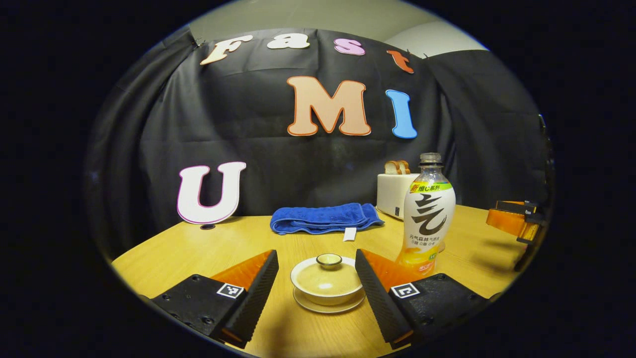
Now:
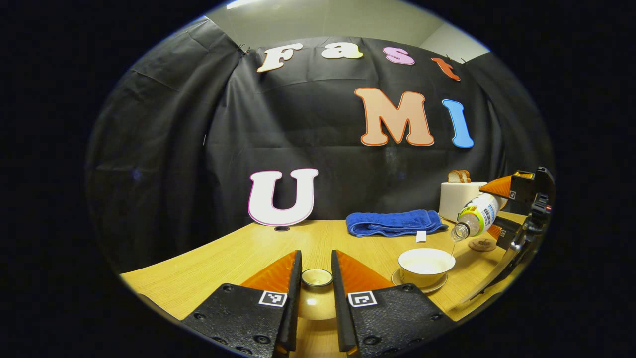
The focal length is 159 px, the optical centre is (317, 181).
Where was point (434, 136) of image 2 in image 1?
[371, 126]
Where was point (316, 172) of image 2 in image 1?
[243, 165]
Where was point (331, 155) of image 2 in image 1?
[259, 147]
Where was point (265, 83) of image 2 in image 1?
[204, 76]
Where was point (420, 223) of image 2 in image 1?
[351, 218]
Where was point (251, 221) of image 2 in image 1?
[180, 219]
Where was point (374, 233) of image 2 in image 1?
[298, 231]
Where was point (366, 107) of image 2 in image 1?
[297, 95]
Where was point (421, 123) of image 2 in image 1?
[357, 112]
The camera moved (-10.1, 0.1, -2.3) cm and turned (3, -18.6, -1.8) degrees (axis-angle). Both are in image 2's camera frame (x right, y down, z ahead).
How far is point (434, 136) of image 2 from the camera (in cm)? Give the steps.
In image 1: (371, 126)
Lens distortion: too large to triangulate
Depth ≈ 61.2 cm
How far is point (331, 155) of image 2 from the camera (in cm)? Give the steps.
In image 1: (259, 147)
Lens distortion: too large to triangulate
Depth ≈ 72.9 cm
